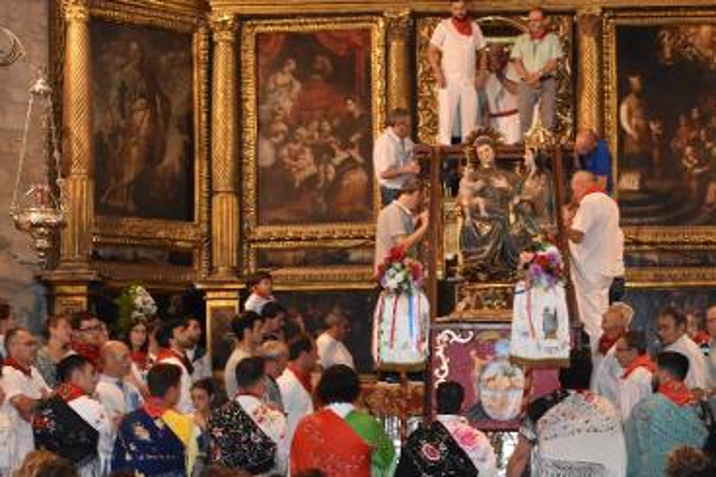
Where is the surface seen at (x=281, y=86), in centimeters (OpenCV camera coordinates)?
(-103, -203, 2429)

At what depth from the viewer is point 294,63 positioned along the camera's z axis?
79.7ft

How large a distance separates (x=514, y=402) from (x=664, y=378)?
10.9 ft

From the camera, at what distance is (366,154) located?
24116 millimetres

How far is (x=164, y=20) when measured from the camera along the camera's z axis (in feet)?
77.9

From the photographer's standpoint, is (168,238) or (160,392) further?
(168,238)

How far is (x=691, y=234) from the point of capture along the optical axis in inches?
925

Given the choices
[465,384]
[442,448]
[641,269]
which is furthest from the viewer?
[641,269]

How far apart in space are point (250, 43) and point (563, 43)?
4180 millimetres

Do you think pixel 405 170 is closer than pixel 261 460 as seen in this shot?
No

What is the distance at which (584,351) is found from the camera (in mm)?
15098

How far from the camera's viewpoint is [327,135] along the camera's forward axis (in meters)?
24.2

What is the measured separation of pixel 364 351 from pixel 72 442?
11.7 metres

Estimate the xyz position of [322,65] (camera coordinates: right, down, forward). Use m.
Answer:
(-0.48, -2.32, 24.29)

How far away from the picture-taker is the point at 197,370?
2037 cm

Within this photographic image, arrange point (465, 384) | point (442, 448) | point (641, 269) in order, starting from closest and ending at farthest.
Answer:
point (442, 448)
point (465, 384)
point (641, 269)

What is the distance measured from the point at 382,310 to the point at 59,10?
849cm

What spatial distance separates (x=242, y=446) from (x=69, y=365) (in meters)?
1.37

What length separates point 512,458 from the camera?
47.1 ft

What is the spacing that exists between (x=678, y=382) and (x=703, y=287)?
10761mm

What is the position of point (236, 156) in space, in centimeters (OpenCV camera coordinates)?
(-161, -108, 2414)

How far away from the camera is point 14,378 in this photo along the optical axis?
1365cm

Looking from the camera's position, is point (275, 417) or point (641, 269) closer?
point (275, 417)
